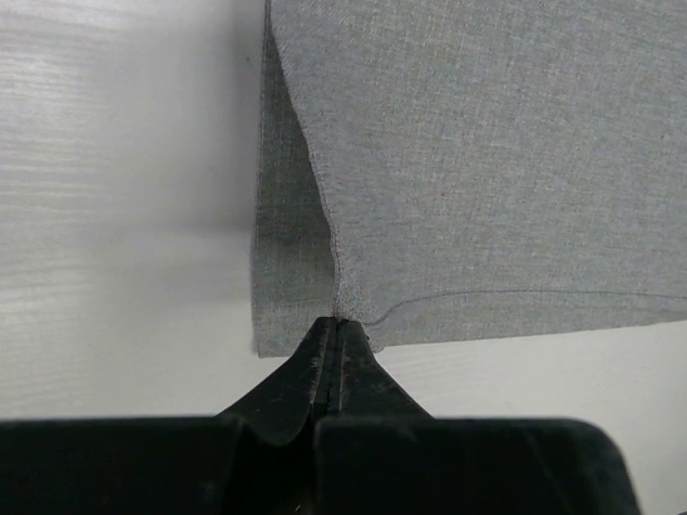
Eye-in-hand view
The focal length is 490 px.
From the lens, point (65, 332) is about 0.18 metres away.
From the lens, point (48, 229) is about 0.17 metres away.
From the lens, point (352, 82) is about 0.19 metres away.
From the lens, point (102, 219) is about 0.17 metres away.
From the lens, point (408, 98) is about 0.19 metres away.
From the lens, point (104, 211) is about 0.17 metres away.
